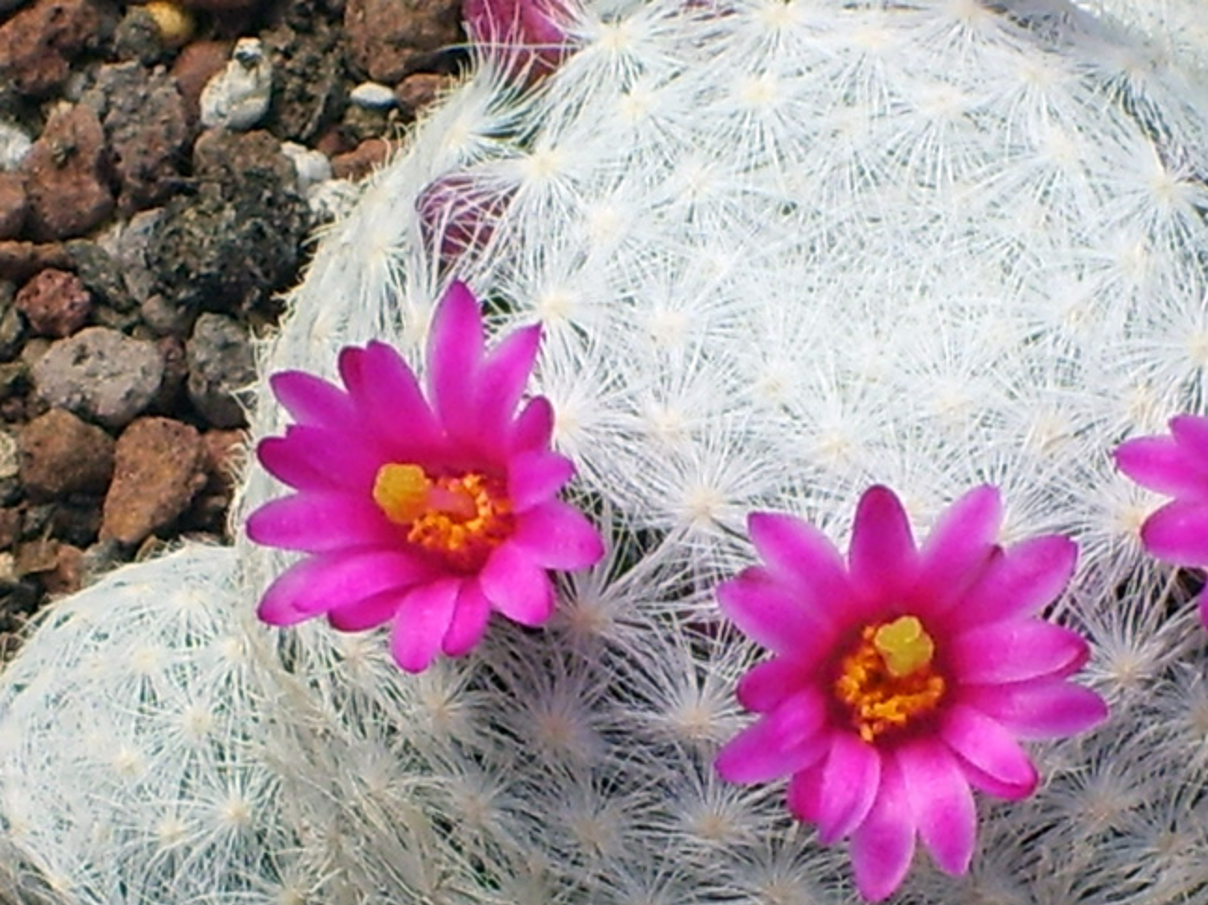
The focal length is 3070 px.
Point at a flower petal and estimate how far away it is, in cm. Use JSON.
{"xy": [455, 359], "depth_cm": 14.0}
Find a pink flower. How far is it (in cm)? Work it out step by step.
Location: (904, 677)
Opposite edges: (862, 894), (978, 487)
Size in the image = √((978 − 862)² + (894 − 487)²) = 423 px
Real size ≈ 1.9 cm
Depth = focal length × real size / size in the image = 3070 × 1.9 / 423 = 13.8 cm
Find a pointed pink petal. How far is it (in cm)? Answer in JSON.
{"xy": [341, 582], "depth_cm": 14.1}
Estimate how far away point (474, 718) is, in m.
0.150
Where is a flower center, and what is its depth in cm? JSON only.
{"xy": [445, 511], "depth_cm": 14.1}
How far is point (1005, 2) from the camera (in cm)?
16.4
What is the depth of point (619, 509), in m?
0.145
